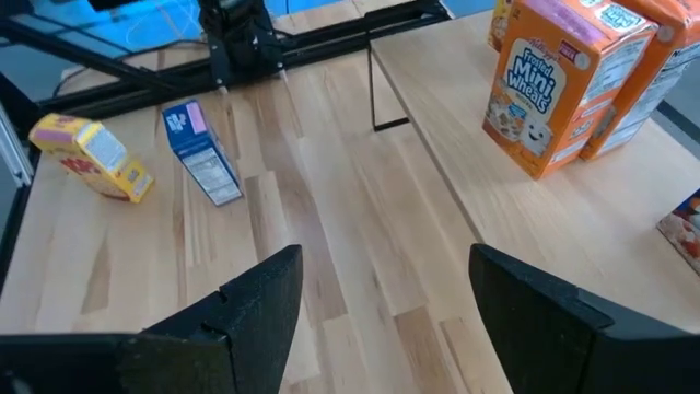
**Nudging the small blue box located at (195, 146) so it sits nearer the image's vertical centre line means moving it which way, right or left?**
right

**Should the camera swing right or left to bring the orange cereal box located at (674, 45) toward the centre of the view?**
right

